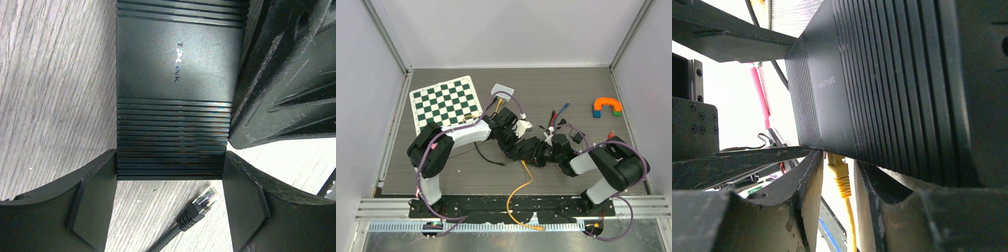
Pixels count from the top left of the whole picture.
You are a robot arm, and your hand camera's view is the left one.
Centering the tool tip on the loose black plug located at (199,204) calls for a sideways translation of 24mm to the right.
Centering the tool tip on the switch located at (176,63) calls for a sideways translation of 5mm to the right.
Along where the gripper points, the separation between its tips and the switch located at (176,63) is 18mm.
